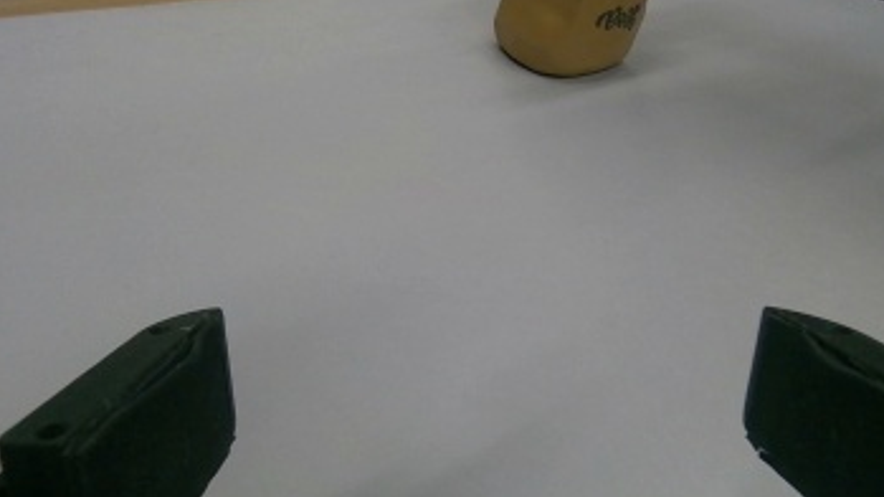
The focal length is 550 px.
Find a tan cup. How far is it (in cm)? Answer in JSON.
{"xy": [566, 31], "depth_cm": 29.1}
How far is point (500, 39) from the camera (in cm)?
32.1
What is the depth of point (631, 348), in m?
0.177
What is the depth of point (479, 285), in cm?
19.0
